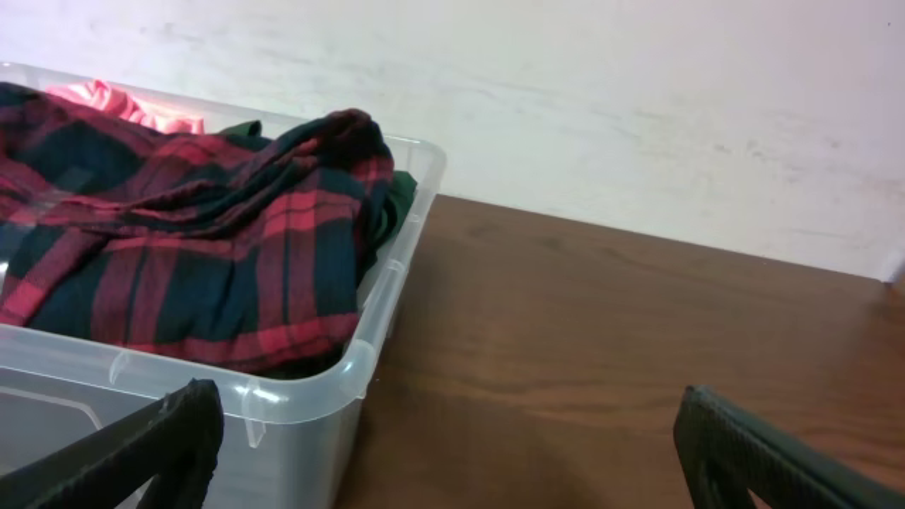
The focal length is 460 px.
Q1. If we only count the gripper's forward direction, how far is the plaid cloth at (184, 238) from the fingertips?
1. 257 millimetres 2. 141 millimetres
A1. 2

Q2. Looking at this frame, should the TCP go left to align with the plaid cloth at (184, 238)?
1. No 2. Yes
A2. 2

